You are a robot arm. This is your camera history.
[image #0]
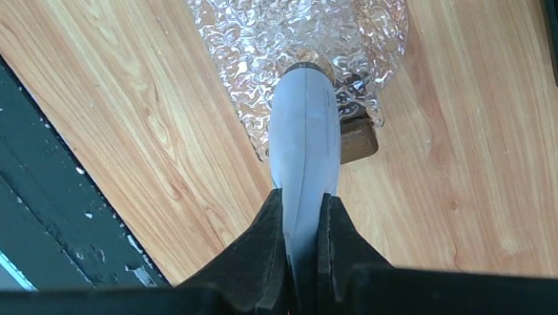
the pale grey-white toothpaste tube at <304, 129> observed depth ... 7 in
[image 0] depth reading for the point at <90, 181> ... 15 in
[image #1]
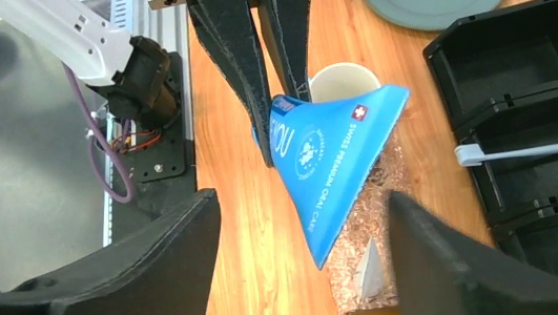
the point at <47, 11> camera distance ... 17 in
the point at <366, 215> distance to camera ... 21 in
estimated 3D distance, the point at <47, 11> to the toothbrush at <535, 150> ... 21 in
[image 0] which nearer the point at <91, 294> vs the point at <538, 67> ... The point at <91, 294>
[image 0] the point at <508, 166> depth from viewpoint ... 13 in
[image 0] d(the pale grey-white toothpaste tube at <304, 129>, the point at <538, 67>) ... 8 in
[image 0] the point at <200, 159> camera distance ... 14 in
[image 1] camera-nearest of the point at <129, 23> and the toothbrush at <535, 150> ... The toothbrush at <535, 150>
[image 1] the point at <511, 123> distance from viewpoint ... 20 in
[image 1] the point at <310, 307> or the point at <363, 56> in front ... The point at <310, 307>
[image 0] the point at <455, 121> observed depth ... 12 in
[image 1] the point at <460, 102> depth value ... 21 in
